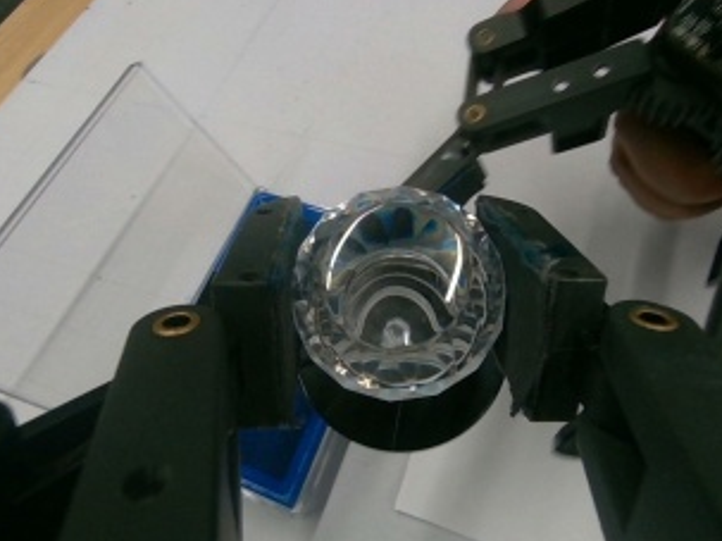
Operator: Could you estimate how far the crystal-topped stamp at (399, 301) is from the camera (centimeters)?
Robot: 10.1 centimeters
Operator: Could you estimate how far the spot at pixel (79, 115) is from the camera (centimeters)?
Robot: 34.3 centimeters
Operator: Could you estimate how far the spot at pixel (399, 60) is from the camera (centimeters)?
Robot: 32.8 centimeters
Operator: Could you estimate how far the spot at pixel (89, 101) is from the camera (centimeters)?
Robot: 34.9 centimeters
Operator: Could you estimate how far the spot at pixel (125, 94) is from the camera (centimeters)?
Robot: 21.4 centimeters
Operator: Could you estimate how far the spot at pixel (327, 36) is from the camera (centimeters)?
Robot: 34.8 centimeters
